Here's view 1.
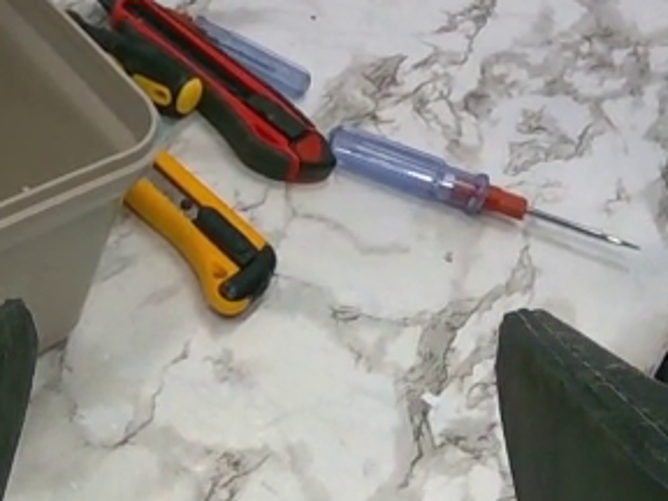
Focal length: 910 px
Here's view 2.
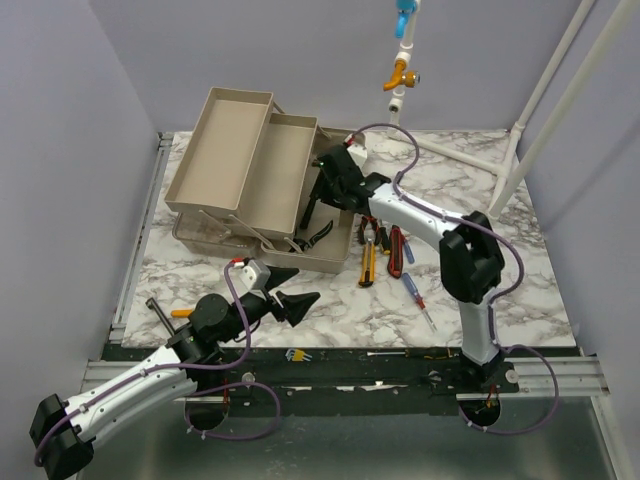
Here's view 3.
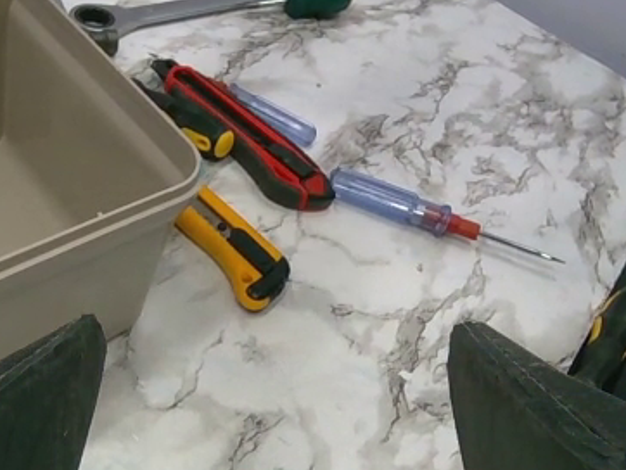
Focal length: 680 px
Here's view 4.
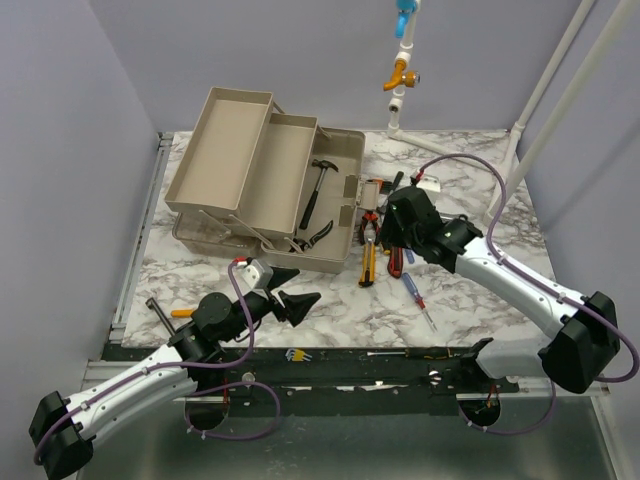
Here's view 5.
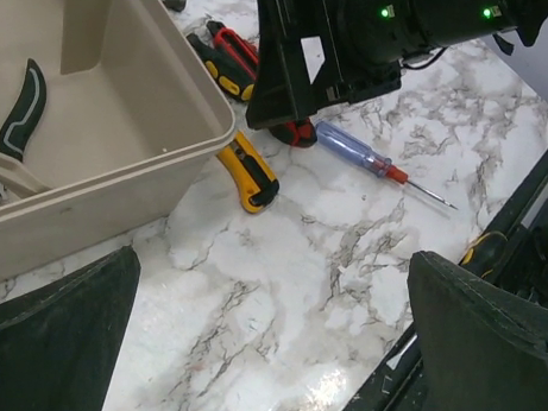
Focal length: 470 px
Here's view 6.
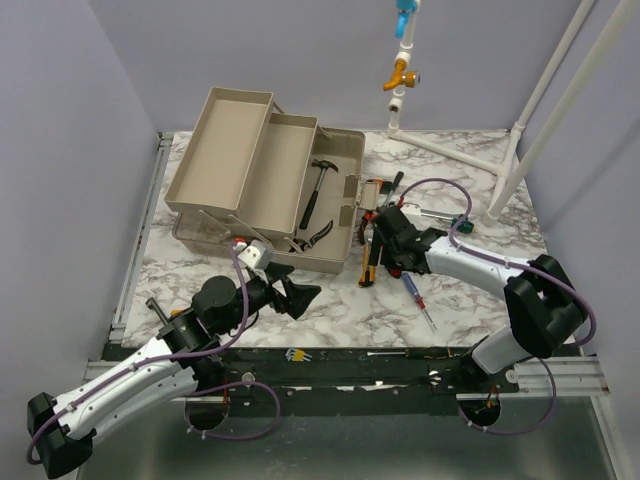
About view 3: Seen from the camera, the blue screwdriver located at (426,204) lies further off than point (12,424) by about 0.344 meters.
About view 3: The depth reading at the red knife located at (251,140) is 0.436 meters.
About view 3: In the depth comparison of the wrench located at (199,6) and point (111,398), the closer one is point (111,398).
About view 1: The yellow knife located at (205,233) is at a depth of 0.376 meters.
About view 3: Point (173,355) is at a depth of 0.334 meters.
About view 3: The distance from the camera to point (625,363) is 0.415 meters.
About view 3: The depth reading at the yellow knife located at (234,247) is 0.372 meters.
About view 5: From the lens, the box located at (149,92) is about 0.340 meters away.
